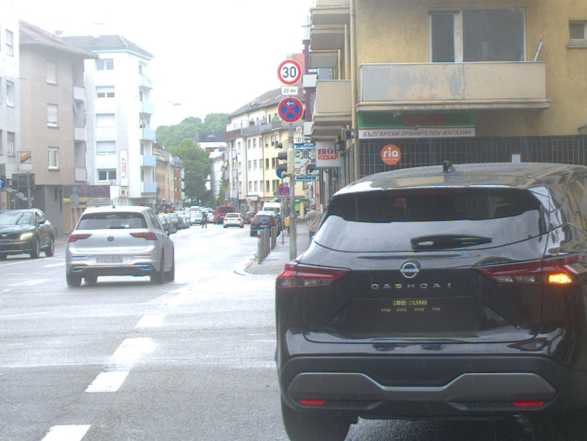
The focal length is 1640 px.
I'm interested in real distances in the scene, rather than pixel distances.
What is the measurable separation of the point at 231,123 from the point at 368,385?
29.4 metres

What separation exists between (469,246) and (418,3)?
104 feet

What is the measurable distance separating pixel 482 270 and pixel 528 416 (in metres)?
0.74

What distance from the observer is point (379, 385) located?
8.19 metres

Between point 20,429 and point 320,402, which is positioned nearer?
point 320,402

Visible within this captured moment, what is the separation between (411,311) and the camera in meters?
8.09

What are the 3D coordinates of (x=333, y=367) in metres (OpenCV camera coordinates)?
(0.20, 0.73, 8.17)

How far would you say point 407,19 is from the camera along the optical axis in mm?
39321

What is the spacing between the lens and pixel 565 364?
7.98 m

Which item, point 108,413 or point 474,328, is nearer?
point 474,328

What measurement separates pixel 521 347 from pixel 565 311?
0.92 feet

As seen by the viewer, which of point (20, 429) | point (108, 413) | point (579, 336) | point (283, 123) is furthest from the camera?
point (283, 123)

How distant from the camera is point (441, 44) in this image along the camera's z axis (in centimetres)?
3930

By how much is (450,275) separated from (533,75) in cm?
3070

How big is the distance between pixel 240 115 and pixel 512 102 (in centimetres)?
636

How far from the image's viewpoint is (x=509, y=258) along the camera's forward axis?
26.0 feet

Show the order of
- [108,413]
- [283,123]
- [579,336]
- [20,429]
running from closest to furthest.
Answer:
1. [579,336]
2. [20,429]
3. [108,413]
4. [283,123]

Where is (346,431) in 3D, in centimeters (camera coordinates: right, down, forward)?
(27, 108, 841)

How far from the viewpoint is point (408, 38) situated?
1547 inches

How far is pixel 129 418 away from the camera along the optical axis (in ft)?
35.2

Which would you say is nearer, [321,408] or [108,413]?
[321,408]

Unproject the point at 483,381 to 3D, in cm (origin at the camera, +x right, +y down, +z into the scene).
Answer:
(93, 78, 803)

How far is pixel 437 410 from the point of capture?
8.09 meters
